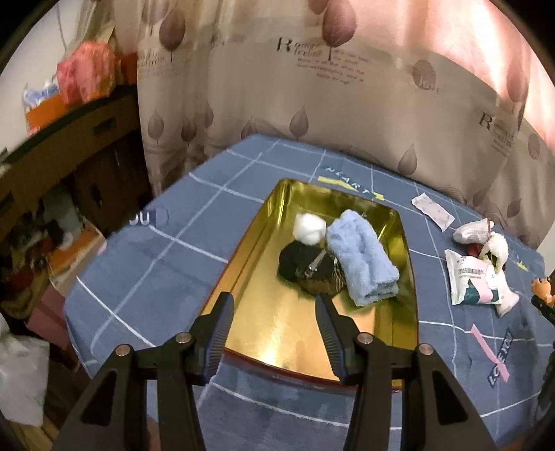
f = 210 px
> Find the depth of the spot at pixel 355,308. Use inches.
8.1 in.
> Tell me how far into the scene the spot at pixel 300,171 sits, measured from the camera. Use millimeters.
404 mm.
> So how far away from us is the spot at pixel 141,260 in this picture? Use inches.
8.7 in.
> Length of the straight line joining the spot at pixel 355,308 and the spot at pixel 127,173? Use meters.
0.820 m.
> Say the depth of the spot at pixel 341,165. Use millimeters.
441 mm.
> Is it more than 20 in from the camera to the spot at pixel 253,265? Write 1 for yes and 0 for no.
0
